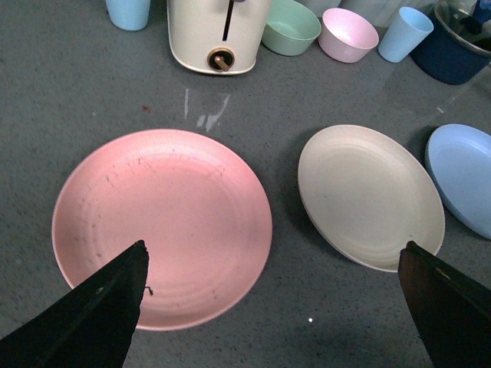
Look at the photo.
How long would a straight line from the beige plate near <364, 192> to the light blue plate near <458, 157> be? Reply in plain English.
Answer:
About 9.2 inches apart.
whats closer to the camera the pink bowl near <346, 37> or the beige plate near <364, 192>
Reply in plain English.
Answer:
Pretty sure it's the beige plate.
